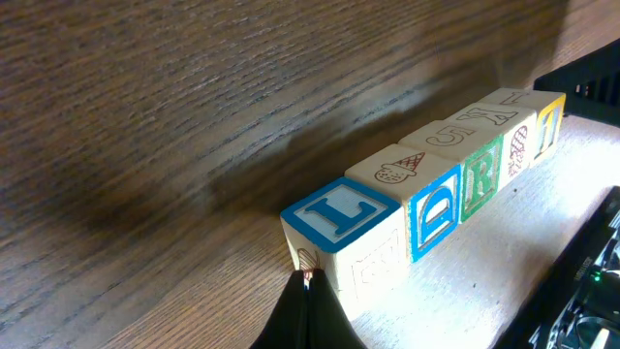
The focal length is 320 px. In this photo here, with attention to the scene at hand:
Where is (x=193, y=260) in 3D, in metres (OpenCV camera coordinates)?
(-0.035, 0.026, 0.095)

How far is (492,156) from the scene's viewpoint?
12.5 cm

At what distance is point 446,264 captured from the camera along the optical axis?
0.661ft

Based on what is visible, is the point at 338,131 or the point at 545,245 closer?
the point at 338,131

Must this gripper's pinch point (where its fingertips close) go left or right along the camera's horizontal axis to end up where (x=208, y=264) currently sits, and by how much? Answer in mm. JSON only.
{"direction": "left", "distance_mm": 31}

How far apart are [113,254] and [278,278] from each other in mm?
57

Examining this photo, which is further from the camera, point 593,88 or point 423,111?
point 593,88

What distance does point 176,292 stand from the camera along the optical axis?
9.4 centimetres

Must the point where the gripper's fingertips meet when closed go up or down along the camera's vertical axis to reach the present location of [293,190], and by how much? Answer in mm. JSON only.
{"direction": "up", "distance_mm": 28}

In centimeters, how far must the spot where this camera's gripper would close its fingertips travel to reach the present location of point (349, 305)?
1.4

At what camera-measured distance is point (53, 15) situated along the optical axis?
2.42 inches

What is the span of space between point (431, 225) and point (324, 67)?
6.6 centimetres

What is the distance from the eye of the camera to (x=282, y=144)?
10.1 cm

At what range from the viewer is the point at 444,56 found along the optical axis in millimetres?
137

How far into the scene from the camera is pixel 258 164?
0.323ft

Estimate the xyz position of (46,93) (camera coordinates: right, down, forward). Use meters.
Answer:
(-0.054, -0.017, 0.064)

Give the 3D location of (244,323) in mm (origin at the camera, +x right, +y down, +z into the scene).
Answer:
(-24, 54, 114)

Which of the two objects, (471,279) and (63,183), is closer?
(63,183)

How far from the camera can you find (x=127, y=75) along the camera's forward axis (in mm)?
72

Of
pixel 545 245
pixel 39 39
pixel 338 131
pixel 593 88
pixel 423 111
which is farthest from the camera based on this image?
pixel 545 245

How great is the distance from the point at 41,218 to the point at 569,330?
525mm

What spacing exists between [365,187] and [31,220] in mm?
91

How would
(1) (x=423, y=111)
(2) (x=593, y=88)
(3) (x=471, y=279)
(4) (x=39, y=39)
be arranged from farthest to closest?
1. (3) (x=471, y=279)
2. (2) (x=593, y=88)
3. (1) (x=423, y=111)
4. (4) (x=39, y=39)

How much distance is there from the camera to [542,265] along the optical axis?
36.4 cm

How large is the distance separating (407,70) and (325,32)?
4.4 centimetres

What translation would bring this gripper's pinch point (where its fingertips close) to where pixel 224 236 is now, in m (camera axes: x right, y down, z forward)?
(-0.026, -0.015, 0.003)

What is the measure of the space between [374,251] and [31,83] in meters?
0.092
